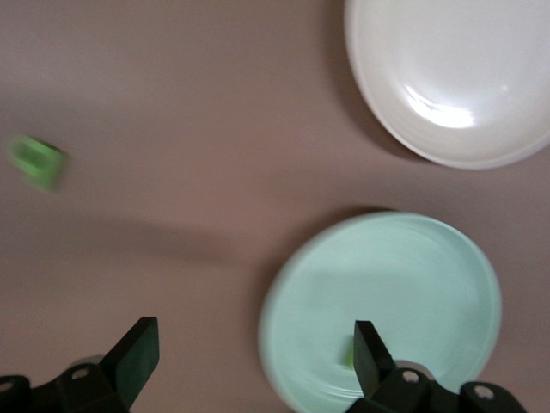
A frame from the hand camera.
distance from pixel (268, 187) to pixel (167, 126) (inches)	3.3
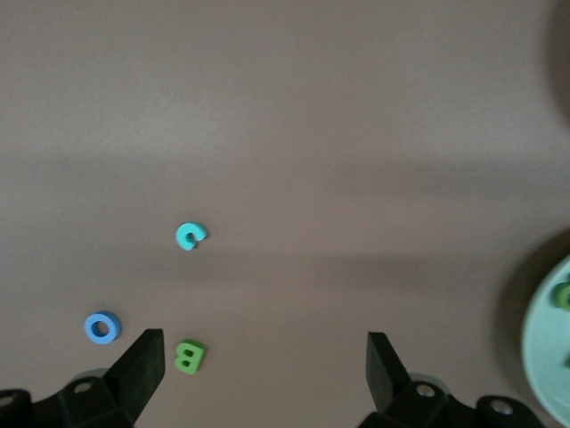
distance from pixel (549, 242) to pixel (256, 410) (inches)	12.4
